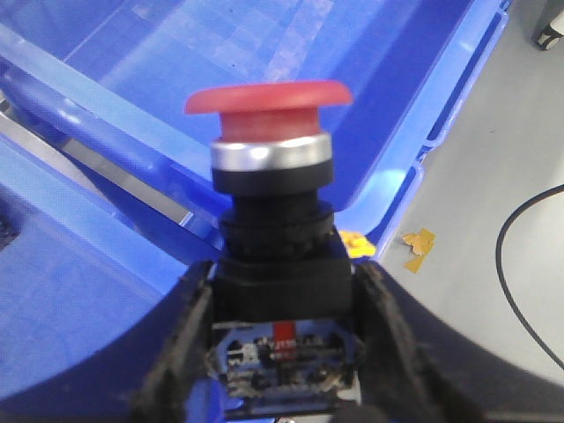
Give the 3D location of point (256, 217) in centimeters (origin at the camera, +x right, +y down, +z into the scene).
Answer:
(-0.6, 0.6, 10.3)

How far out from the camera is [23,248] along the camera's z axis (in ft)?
1.099

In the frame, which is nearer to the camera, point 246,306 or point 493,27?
point 246,306

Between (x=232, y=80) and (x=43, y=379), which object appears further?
(x=232, y=80)

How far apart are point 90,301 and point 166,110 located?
0.177 m

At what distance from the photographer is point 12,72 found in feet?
0.820

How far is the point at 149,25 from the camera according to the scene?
1.451 feet

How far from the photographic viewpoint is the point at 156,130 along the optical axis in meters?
0.227

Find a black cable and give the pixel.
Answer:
[500, 274]

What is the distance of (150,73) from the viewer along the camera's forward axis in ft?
1.372

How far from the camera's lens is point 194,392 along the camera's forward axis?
0.088 meters

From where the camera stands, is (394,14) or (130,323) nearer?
(130,323)

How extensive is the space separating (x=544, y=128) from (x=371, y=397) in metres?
1.164

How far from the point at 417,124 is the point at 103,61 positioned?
12.32 inches

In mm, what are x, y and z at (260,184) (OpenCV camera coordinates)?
(-5, -2, 99)

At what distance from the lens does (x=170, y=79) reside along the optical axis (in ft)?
1.364

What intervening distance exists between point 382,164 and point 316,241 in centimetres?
14.7

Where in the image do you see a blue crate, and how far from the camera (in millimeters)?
(291, 53), 438 millimeters

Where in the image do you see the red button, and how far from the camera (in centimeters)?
(269, 99), 9.6 centimeters

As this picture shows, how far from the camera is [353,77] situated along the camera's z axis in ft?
1.463
